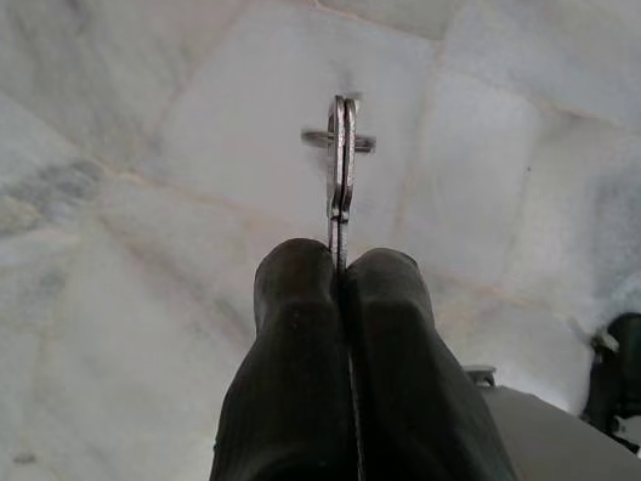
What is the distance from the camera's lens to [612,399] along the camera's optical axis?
612 mm

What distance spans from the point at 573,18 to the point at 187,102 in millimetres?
512

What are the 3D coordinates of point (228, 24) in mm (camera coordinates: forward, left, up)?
(667, 125, 291)

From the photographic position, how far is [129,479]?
65.8 cm

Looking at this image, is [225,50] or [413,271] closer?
[413,271]

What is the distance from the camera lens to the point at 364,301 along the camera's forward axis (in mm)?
74

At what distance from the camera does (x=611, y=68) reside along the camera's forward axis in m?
0.636

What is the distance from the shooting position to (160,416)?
657 millimetres

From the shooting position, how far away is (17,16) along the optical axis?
0.691 m

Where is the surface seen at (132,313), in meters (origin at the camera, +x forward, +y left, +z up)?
(0.663, 0.259, -0.102)

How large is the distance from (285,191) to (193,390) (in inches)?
11.69

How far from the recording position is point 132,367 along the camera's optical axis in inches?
26.02

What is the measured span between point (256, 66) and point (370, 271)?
634 mm

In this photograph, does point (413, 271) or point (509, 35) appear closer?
point (413, 271)

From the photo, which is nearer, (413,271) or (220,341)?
(413,271)

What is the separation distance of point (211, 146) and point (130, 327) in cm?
27.2

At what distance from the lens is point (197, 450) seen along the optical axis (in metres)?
0.653

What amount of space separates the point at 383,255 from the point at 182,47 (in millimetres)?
671

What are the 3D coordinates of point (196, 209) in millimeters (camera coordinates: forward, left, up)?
(661, 169, 41)

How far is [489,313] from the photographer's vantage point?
0.637m

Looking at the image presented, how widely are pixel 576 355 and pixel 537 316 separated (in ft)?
0.225
